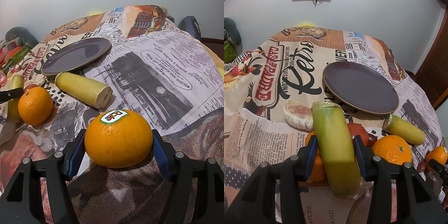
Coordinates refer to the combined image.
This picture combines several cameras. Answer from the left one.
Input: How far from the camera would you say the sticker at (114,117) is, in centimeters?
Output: Approx. 9.1 cm
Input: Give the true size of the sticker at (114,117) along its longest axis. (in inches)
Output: Approx. 0.8 in
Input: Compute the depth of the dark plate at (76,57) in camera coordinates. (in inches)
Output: Approx. 11.2 in
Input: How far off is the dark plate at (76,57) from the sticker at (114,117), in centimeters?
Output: Approx. 25.9 cm
